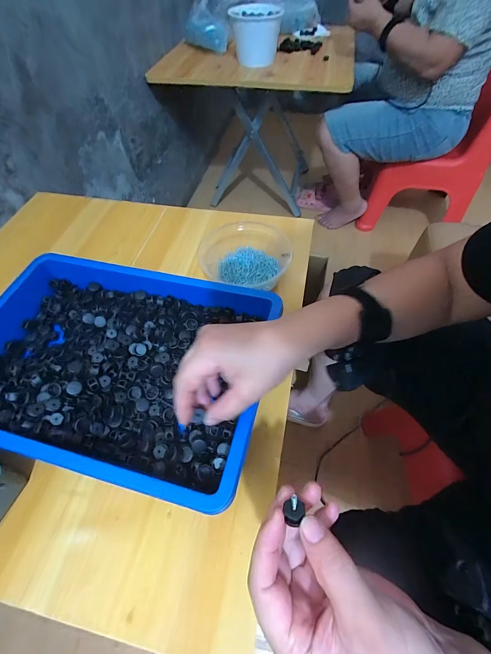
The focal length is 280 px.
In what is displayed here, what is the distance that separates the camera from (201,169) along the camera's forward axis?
1.377 m

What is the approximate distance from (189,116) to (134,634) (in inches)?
55.78

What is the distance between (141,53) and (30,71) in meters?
0.452

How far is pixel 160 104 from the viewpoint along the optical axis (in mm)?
1068

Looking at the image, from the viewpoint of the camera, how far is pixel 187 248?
1.773ft

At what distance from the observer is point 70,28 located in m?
0.665

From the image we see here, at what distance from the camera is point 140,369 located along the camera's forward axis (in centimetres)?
35.5

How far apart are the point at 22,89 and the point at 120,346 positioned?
60.5cm

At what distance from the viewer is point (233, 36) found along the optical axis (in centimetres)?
96.7

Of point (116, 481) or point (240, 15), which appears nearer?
point (116, 481)

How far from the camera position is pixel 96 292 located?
42.8 centimetres

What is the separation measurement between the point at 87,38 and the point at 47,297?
72.1 cm

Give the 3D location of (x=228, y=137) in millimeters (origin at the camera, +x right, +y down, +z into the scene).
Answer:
(-73, -839, 1283)

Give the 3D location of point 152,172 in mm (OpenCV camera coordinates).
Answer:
(-343, -571, 1076)

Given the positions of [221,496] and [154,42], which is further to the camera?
[154,42]

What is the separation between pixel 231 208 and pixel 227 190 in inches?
4.26

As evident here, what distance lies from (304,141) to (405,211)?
2.039ft

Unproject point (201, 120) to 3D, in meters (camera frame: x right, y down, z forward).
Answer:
(-0.174, -0.817, 1.148)

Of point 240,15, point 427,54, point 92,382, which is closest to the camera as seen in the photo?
point 92,382

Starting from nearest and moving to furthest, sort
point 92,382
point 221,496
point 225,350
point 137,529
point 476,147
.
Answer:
point 225,350
point 221,496
point 137,529
point 92,382
point 476,147

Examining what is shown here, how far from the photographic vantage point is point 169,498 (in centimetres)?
24.6

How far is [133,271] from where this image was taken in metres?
0.402

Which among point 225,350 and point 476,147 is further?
point 476,147
